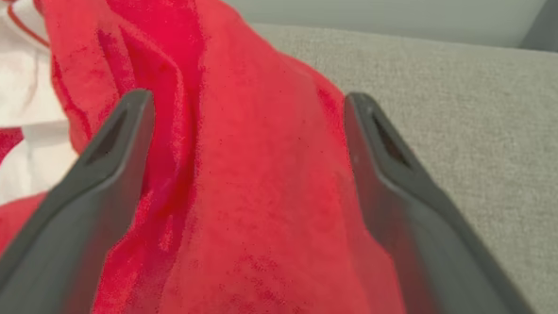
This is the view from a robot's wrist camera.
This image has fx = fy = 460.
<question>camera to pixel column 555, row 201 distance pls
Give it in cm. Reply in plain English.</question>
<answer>The camera is separated from pixel column 555, row 201 by 20.9 cm.</answer>
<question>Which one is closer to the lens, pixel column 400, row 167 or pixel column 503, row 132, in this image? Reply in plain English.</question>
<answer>The nearer to the camera, of pixel column 400, row 167 and pixel column 503, row 132, is pixel column 400, row 167.</answer>
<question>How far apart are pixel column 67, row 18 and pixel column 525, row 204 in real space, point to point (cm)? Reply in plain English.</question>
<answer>The vector from pixel column 67, row 18 to pixel column 525, row 204 has a length of 19.3 cm.</answer>
